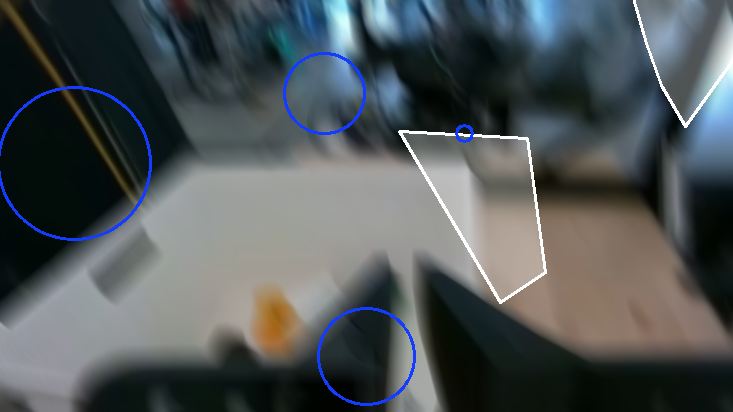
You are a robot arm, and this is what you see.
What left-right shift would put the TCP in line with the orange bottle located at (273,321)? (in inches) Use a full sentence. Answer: The TCP must translate sideways to align with the orange bottle located at (273,321), by 5.7 in left.
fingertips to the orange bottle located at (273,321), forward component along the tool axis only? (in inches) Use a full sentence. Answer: In the pointing direction, the distance still to close between the jaws and the orange bottle located at (273,321) is 13.1 in.
